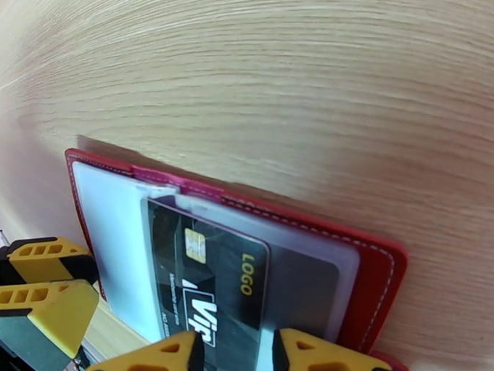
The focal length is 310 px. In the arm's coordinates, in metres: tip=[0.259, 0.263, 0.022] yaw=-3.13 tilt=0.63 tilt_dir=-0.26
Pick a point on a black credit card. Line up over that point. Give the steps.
Black credit card: pixel (217, 282)
Going straight down, the gripper lands at: (254, 330)
Offset right in the picture: about -0.015 m
Offset up in the picture: about 0.015 m
Picture right, in the arm's axes = (cos(yaw), sin(yaw)) = (cos(-3.13), sin(-3.13)) = (-1.000, -0.012)
Picture up, in the arm's axes = (-sin(yaw), cos(yaw)) = (0.012, -1.000)
Move = offset right * picture right + offset up * picture up = -0.015 * (-1.000, -0.012) + 0.015 * (0.012, -1.000) = (0.015, -0.015) m
Target = tip + move = (0.259, 0.263) + (0.015, -0.015) = (0.274, 0.248) m
Distance to move = sqrt(0.015^2 + (-0.015)^2) = 0.021 m
Lined up already (within 0.02 m)? 0.021 >= 0.02, so no
